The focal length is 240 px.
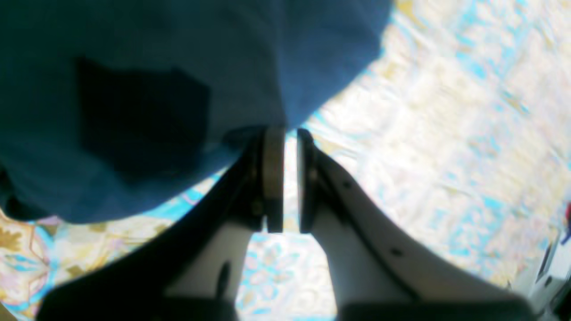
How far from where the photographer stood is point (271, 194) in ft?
0.31

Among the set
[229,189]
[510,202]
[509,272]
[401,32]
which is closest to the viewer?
[229,189]

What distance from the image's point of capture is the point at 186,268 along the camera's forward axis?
50mm

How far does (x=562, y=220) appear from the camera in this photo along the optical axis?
43.8 cm

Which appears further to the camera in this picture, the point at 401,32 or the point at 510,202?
the point at 510,202

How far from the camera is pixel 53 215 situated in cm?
13.0

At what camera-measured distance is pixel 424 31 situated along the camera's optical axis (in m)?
0.18

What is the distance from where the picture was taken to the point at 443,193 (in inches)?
10.23

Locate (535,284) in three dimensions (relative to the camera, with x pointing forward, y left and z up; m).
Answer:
(0.521, -0.545, -0.269)

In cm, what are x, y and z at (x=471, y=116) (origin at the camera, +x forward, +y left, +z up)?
(23.2, -17.8, 4.3)

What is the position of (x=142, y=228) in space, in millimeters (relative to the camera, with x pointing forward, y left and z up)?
(154, 91, -42)

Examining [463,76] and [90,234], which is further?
[463,76]

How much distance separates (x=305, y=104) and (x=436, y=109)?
0.13 m

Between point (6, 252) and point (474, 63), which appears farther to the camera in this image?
point (474, 63)

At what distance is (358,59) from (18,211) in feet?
0.71

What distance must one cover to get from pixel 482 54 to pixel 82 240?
0.33m

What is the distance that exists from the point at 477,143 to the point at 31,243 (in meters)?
0.36

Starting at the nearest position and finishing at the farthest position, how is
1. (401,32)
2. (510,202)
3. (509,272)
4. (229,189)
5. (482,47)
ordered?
(229,189)
(401,32)
(482,47)
(510,202)
(509,272)

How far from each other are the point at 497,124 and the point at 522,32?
0.281ft

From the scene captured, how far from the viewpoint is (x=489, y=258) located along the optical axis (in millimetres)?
367

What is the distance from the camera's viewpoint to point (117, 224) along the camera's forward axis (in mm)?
148

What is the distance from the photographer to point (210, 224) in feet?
0.21

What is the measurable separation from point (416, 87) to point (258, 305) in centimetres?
22.9
